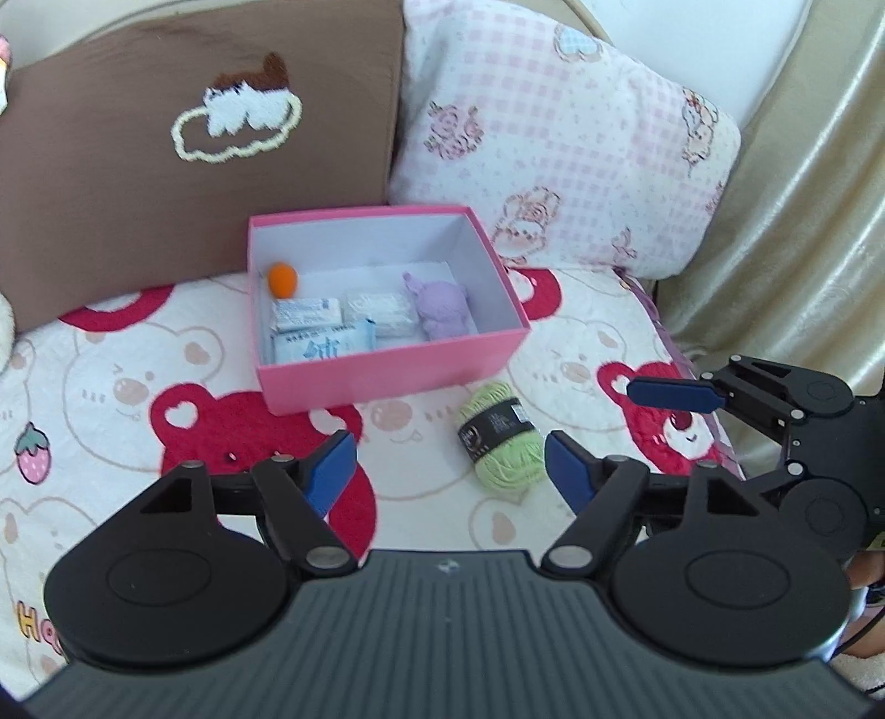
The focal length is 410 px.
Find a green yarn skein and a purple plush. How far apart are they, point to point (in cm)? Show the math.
Green yarn skein: pixel (503, 451), depth ≈ 40.4 cm
Purple plush: pixel (446, 310), depth ≈ 51.5 cm
Offset in the image plane ≈ 16.0 cm
Depth offset = 51.5 − 40.4 = 11.1 cm
Straight-line distance = √(offset in the image plane² + depth offset²) = √(16.0² + 11.1²) = 19.5 cm
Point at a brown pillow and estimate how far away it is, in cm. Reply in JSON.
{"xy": [194, 139], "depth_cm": 35.9}
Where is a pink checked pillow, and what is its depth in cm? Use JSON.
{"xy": [553, 139], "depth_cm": 51.0}
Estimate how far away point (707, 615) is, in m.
0.040
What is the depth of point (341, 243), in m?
0.517
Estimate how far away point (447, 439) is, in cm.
46.3
